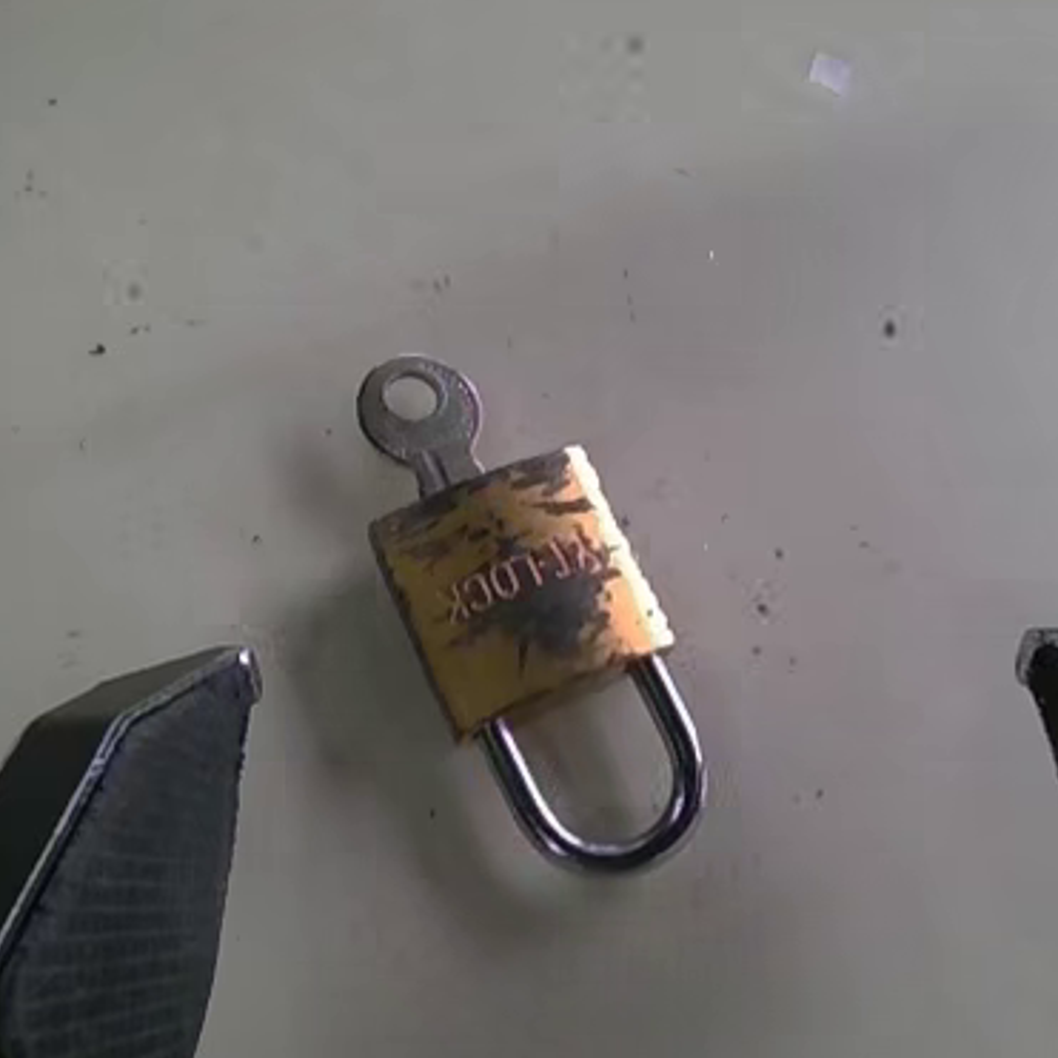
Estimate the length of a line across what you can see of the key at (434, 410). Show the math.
Real span ≈ 1.3 cm
Endpoints: (387, 456), (468, 379)
Span in pixels = √((468 - 387)² + (456 - 379)²) = 112 px
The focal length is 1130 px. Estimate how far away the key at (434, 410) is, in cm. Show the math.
Depth = focal length · real span / span in pixels = 1130 · 1.3 / 112 = 13.1 cm
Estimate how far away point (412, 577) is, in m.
0.11
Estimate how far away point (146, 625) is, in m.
0.12
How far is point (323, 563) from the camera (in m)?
0.12
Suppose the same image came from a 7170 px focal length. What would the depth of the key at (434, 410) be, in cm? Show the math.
Depth = focal length · real span / span in pixels = 7170 · 1.3 / 112 = 83.2 cm
